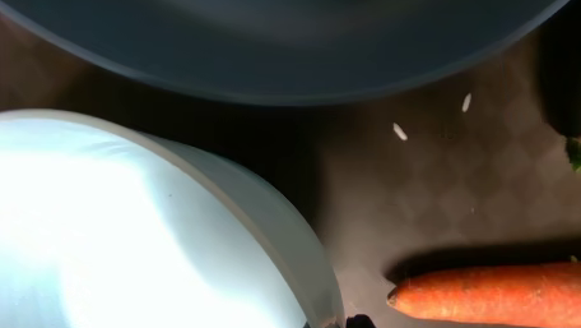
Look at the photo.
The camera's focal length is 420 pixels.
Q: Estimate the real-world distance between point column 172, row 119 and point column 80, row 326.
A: 0.073 m.
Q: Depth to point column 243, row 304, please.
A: 0.135 m.
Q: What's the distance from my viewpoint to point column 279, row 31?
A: 0.131 m.
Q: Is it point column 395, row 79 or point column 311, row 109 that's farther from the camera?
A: Point column 311, row 109.
